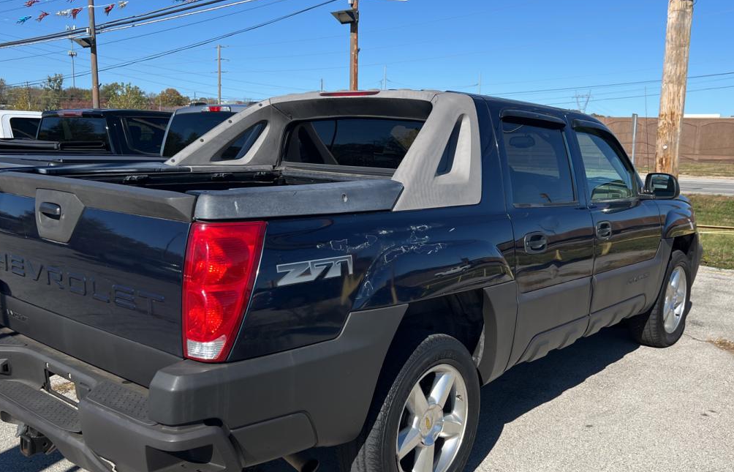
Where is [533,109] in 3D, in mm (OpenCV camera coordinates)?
(970, -737, 4104)

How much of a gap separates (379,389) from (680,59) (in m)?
7.76

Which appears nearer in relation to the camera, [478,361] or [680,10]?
[478,361]

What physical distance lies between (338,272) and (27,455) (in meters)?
1.68

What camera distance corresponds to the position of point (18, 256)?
3149 millimetres

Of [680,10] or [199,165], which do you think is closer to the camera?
[199,165]

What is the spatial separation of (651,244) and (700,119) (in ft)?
148

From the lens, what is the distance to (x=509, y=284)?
138 inches

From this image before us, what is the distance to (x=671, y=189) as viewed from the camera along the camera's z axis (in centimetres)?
541

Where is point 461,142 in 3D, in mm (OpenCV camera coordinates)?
(476, -470, 3541)

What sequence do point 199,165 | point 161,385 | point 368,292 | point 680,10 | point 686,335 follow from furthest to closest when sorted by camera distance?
1. point 680,10
2. point 686,335
3. point 199,165
4. point 368,292
5. point 161,385

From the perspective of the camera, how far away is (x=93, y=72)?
25.1 meters

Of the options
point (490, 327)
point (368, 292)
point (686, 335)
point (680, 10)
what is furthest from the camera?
point (680, 10)

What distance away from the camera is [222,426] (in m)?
2.40

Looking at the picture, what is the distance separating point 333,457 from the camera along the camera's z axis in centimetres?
377

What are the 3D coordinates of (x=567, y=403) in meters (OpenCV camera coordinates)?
(1.31, 1.09, 4.53)

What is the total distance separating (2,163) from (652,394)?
4.76 m

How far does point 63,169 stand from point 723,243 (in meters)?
11.8

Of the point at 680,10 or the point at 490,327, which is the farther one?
the point at 680,10

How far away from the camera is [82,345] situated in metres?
2.84

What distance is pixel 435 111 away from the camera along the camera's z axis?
3487 mm

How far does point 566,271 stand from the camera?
13.2ft

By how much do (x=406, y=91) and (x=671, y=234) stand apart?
2.81 metres
